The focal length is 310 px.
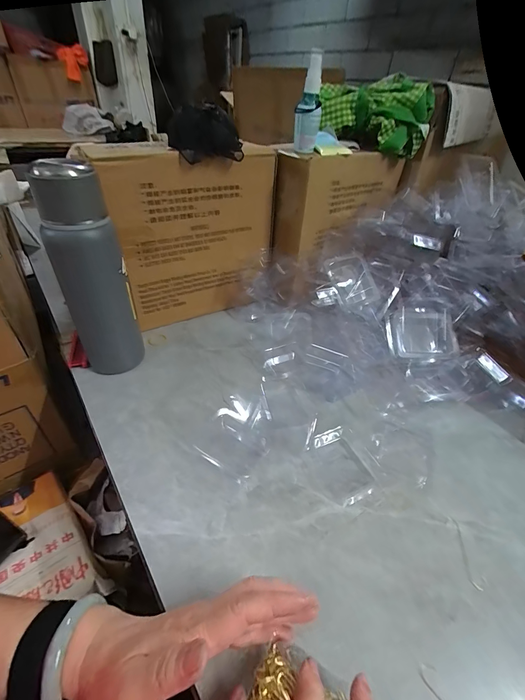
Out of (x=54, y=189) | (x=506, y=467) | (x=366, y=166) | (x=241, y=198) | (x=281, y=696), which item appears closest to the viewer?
(x=281, y=696)

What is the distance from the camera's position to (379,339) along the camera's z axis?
1.674 feet

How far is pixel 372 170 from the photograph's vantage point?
0.580 metres

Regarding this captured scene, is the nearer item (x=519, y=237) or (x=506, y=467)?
(x=506, y=467)

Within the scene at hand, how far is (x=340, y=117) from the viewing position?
1.863 ft

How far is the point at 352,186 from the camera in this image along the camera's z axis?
566 millimetres

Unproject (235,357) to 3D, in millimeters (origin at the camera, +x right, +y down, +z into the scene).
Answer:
(-46, 13, 527)

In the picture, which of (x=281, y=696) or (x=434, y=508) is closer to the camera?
(x=281, y=696)

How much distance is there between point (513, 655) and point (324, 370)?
34.7cm

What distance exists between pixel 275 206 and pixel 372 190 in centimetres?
20.7

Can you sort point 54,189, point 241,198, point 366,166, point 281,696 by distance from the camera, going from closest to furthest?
point 281,696
point 54,189
point 241,198
point 366,166

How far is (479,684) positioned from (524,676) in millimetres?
38

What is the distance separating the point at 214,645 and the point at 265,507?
0.476 feet

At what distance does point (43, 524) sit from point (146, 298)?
442mm

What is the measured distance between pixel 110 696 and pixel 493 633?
30.4 cm

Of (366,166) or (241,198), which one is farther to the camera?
(366,166)

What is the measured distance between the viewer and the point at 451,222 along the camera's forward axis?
56.7 cm

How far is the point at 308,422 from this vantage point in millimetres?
419

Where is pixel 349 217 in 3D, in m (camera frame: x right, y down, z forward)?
(0.171, -0.260, 0.609)

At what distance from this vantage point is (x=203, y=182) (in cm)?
46.0

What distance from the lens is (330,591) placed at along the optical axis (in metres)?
0.282

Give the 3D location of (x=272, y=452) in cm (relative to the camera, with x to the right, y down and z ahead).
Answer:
(1.2, 12.8, 38.8)

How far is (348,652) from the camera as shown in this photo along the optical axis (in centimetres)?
25.1
